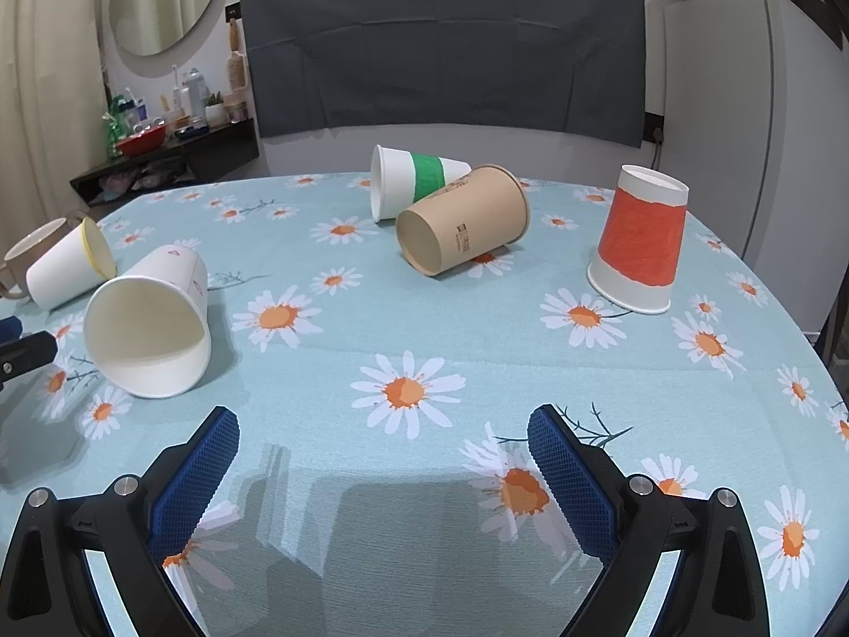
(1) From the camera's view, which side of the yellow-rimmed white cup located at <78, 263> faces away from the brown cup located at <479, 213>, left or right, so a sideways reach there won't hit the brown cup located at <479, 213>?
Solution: Left.
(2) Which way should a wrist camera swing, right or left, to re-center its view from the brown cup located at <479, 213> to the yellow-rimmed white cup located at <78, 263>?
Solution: Left.
